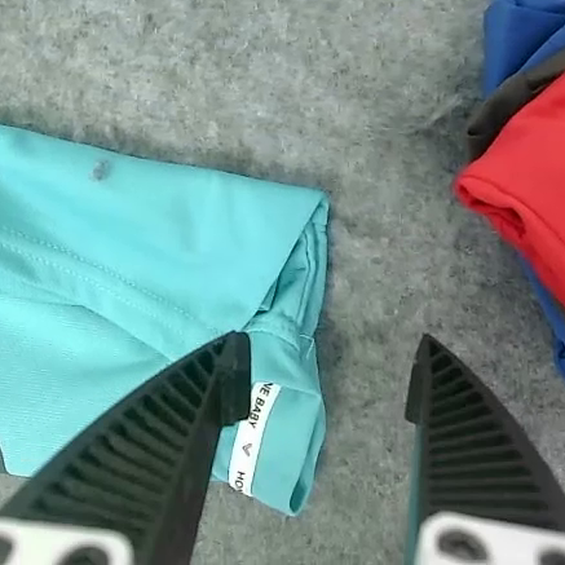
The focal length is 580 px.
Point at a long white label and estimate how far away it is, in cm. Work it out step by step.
Pixel: (263, 393)
Edge pixels: (236, 489), (266, 383)
Span in pixels = sqrt((266 - 236)**2 + (489 - 383)**2) = 110 px
True span ~ 4.4 cm
Depth = focal length * true span / span in pixels = 580 * 4.4 / 110 = 23.2 cm
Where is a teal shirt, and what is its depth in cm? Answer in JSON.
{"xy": [44, 268], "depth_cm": 22.4}
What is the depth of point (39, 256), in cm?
22.5
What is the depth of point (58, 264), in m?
0.225
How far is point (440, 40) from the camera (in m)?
0.234
